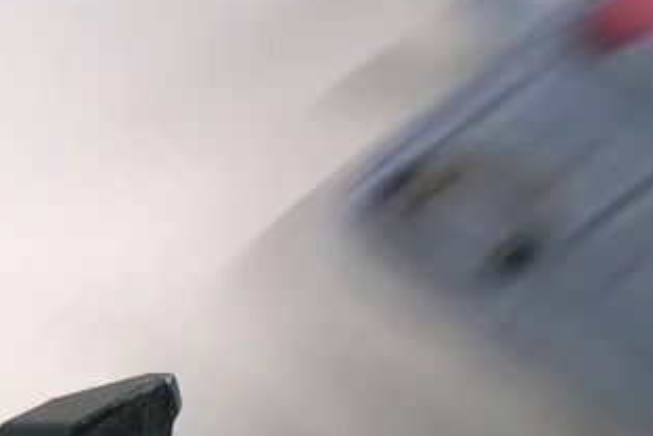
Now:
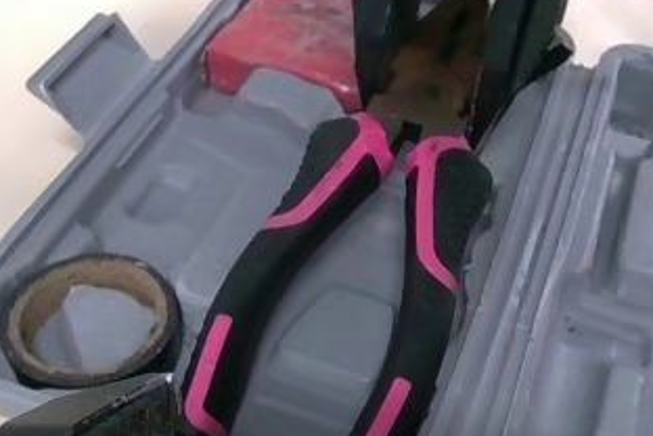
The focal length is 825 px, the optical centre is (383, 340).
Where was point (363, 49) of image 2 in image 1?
moved
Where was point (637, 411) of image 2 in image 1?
out of view
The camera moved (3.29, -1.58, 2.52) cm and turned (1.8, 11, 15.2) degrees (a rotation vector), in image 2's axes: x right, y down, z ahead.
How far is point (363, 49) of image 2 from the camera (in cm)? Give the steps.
Match in image 1: it moved, so can't triangulate
Depth ≈ 22.0 cm
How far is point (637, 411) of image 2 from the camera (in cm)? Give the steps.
Match in image 1: out of view, so can't triangulate
Depth ≈ 20.2 cm
